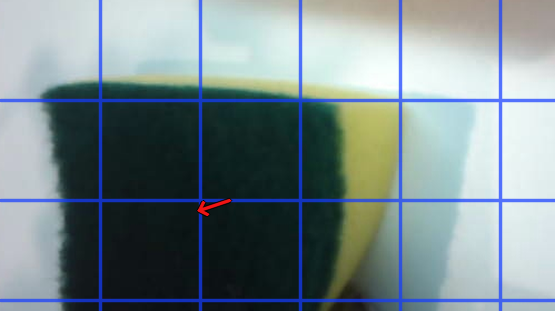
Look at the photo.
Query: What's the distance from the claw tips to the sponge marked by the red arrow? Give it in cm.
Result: 2.6 cm.
